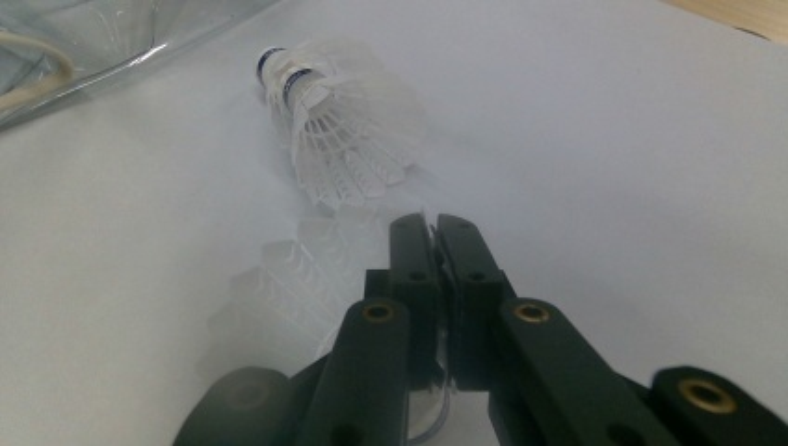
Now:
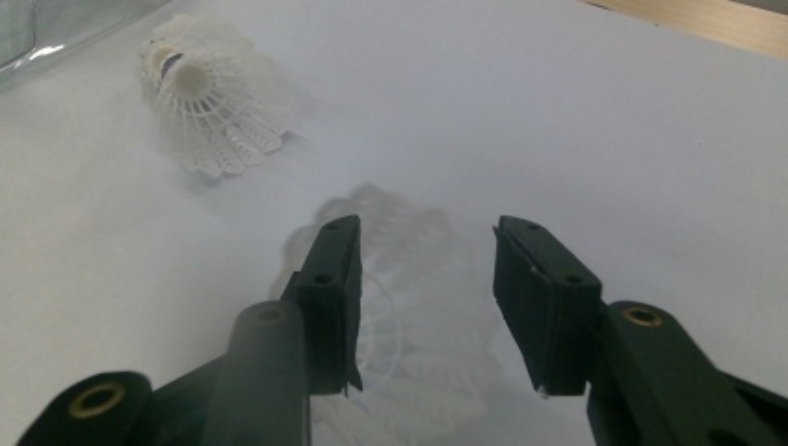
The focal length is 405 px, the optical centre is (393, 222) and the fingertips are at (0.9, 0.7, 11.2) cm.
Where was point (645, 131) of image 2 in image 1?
out of view
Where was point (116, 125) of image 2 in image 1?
[228, 136]
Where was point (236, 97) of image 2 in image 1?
[358, 119]
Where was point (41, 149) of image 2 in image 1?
[155, 156]
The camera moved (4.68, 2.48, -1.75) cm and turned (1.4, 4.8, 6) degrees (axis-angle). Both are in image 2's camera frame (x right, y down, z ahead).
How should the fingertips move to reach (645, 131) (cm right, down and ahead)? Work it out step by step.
Match in image 1: out of view, so can't triangulate
Depth by eye ≈ 21.3 cm
Right of the camera = (x - centre x) · depth / focal length = (645 - 393) · 21.3 / 405 = 13.3 cm
Down from the camera = (y - centre y) · depth / focal length = (131 - 222) · 21.3 / 405 = -4.8 cm
Offset = (right, down, depth) - fingertips = (13.3, -4.8, 21.3) - (0.9, 0.7, 11.2) = (12.4, -5.5, 10.1) cm
Is that point where the fingertips would close? no
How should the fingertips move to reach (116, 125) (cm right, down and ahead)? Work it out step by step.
Match in image 1: (228, 136)
Lens distortion: small
With the camera's turn undone = (228, 136) rotated by (-1.4, -4.8, -6) degrees = (180, 163)
Disparity in x = 180 - 116 = 64 px
Pixels from centre = 180 - 393 = -213 px
Depth = (focal length · move right - pixels from centre · move ahead) / disparity = (405 · 4.68 - (-213) · (-1.75)) / 64 = (1895.4 - 372.75) / 64 = 1522.65 / 64 = 23.8 cm
Right of the camera ≈ -16.4 cm
Down from the camera ≈ -5.8 cm
Offset = (right, down, depth) - fingertips = (-16.4, -5.8, 23.8) - (0.9, 0.7, 11.2) = (-17.3, -6.5, 12.6) cm
Is that point where the fingertips would close? no
